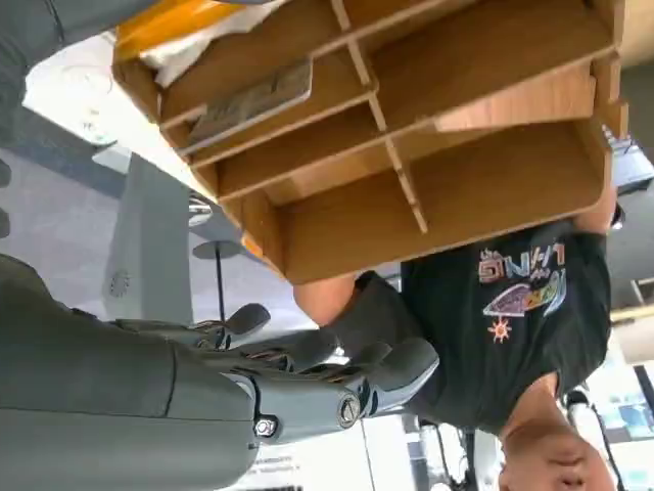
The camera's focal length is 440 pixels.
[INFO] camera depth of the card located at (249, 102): 0.6 feet
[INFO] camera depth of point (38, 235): 6.7 feet
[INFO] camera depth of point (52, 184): 5.5 feet
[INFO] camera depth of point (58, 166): 5.1 feet
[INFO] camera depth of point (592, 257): 3.0 feet
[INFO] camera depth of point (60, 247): 7.2 feet
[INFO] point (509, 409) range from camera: 2.7 feet
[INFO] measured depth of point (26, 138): 4.6 feet
